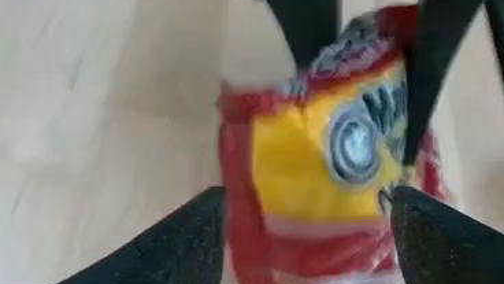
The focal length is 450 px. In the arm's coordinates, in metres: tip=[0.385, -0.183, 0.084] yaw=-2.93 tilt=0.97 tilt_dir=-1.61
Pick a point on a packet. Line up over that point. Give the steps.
Packet: pixel (332, 163)
Spot straight below the gripper: (286, 222)
Error right in the image ≈ 0.006 m
Error up in the image ≈ 0.011 m
Image right, in the arm's axes = (cos(yaw), sin(yaw)) = (cos(-2.93), sin(-2.93)) = (-0.978, -0.210)
Image up, in the arm's axes = (-sin(yaw), cos(yaw)) = (0.210, -0.978)
Move = error right · image right + error up · image up = 0.006 · (-0.978, -0.210) + 0.011 · (0.210, -0.978) = (-0.004, -0.012) m
New position = tip + move = (0.385, -0.183) + (-0.004, -0.012) = (0.381, -0.195) m
Distance to move = √((-0.004)² + (-0.012)²) = 0.013 m
Already lined up (within 0.02 m)? 0.013 < 0.02, so yes
